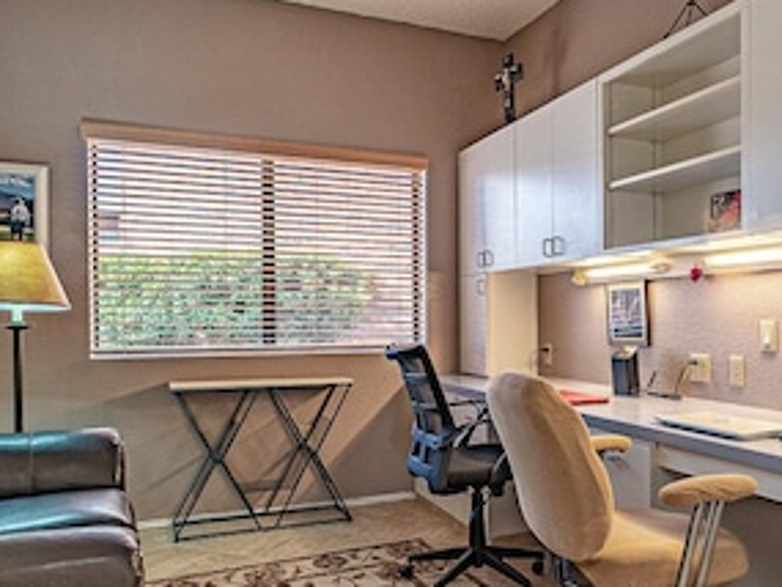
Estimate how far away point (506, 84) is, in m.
4.031
